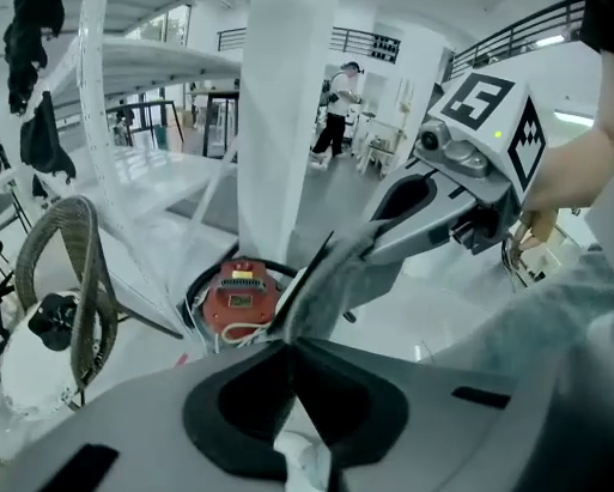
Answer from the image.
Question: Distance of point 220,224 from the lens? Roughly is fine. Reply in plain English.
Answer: The depth of point 220,224 is 1066 millimeters.

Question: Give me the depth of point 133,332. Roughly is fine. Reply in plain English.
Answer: Judging by eye, point 133,332 is 584 millimeters from the camera.

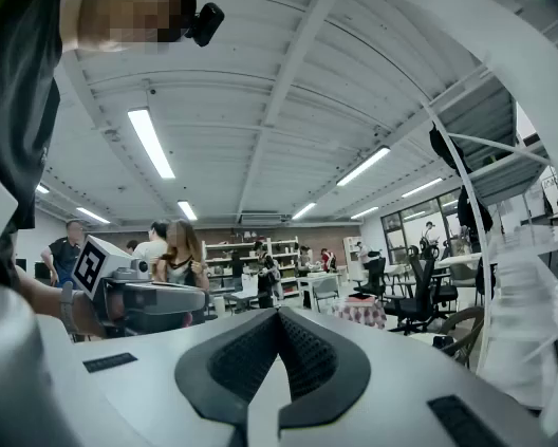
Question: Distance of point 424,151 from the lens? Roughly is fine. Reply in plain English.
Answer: The depth of point 424,151 is 2254 millimeters.

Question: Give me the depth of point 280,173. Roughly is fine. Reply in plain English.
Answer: Judging by eye, point 280,173 is 2944 millimeters from the camera.

